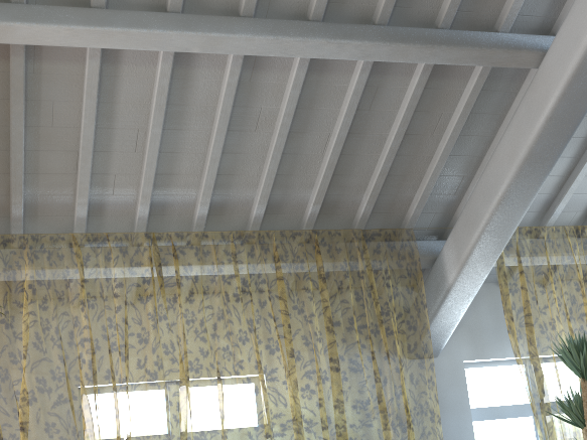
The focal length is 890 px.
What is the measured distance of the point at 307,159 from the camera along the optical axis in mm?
6356

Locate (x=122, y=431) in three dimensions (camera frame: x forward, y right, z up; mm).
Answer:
(11353, -2208, -2726)

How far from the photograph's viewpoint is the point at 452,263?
22.5ft

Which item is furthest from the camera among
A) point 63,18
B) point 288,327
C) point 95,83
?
point 288,327

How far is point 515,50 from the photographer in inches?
224

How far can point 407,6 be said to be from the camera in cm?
556

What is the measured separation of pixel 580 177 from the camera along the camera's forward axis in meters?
7.13

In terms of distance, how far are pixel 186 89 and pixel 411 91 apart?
59.3 inches

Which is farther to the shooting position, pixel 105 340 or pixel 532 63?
pixel 105 340

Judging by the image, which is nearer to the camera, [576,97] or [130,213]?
[576,97]

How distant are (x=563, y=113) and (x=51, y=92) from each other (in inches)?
126

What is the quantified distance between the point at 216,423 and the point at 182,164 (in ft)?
20.7

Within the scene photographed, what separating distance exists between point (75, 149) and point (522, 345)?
8899 mm

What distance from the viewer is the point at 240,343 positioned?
38.7ft

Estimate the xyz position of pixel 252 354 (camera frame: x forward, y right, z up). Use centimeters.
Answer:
(1194, -56, -182)

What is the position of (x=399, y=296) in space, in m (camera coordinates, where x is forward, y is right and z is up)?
(12.66, 1.50, -1.09)

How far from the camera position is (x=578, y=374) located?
588 centimetres

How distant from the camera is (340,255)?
12348mm

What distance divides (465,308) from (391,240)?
18.3 ft

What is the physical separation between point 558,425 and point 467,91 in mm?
8202

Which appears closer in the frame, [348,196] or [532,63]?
[532,63]

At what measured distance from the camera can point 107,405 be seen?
38.3ft

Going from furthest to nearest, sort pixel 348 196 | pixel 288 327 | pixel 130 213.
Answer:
pixel 288 327 → pixel 348 196 → pixel 130 213
